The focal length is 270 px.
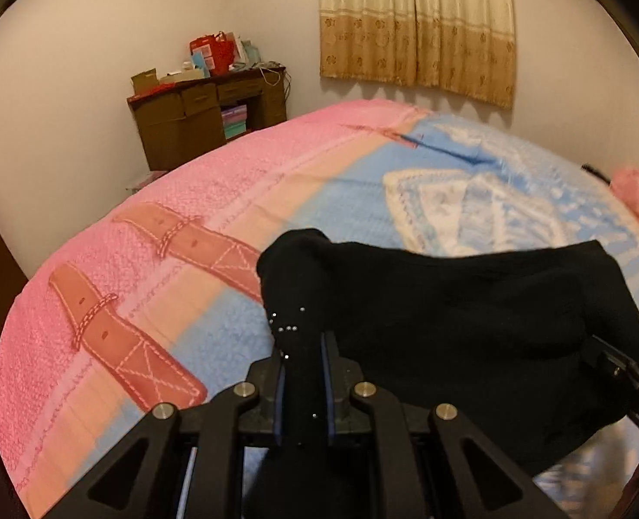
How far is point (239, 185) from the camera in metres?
0.273

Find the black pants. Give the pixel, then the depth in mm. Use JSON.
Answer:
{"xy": [463, 317], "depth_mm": 119}

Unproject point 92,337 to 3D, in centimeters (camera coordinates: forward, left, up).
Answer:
(14.1, 17.2, -5.8)

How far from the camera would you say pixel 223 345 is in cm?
15.5

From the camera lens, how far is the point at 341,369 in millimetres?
79

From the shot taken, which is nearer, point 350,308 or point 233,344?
point 350,308

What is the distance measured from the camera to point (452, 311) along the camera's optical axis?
0.120m

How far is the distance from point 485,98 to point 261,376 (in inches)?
81.02

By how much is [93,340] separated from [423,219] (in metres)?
0.321

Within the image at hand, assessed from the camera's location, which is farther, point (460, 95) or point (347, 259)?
point (460, 95)

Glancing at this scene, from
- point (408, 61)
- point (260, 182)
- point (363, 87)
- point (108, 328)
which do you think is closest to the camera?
point (108, 328)

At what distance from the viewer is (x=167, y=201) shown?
24.9 cm

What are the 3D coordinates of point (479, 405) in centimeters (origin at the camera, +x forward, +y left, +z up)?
(9.7, -7.9, -6.9)

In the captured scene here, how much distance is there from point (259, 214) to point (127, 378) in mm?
181

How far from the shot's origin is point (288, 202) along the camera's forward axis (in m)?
0.260

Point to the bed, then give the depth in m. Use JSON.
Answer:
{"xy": [147, 244], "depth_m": 0.206}

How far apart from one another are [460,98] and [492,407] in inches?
81.09

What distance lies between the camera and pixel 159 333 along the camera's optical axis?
15.5 centimetres

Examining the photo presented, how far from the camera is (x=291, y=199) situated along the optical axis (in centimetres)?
26.4
